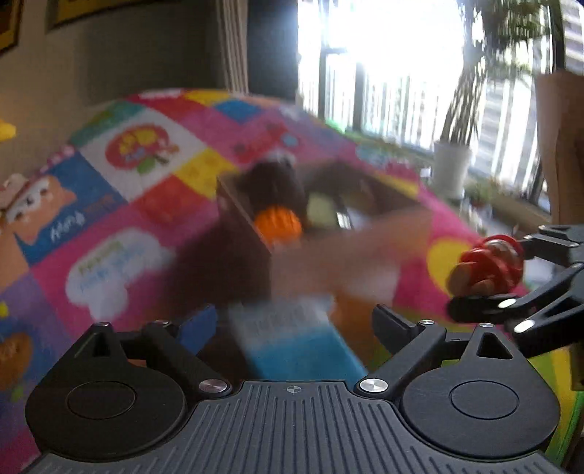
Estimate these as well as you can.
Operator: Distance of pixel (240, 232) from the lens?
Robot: 26.7 cm
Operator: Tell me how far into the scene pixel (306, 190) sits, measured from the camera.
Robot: 41.6 cm
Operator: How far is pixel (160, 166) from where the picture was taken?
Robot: 43.3 cm
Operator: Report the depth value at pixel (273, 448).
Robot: 4.1 cm
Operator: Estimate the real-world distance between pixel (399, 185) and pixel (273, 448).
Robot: 55.6 cm
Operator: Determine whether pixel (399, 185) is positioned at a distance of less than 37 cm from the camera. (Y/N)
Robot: N
